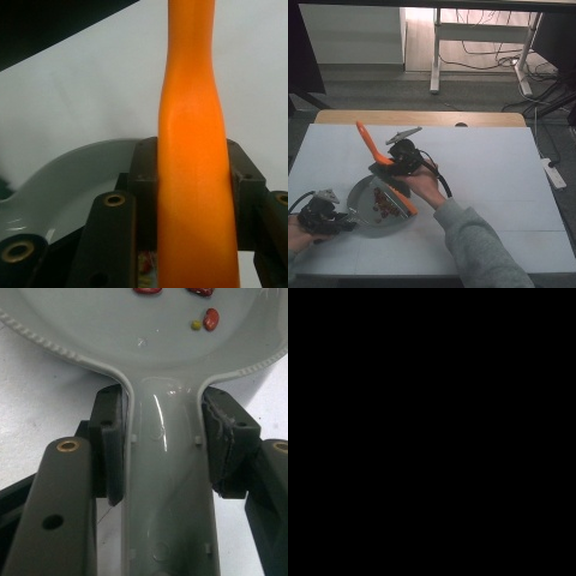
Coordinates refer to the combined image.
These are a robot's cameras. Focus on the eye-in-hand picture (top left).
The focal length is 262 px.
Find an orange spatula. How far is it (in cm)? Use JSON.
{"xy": [190, 180], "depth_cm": 7.9}
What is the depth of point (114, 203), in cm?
7.3
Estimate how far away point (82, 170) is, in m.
0.206
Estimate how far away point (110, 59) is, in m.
0.299
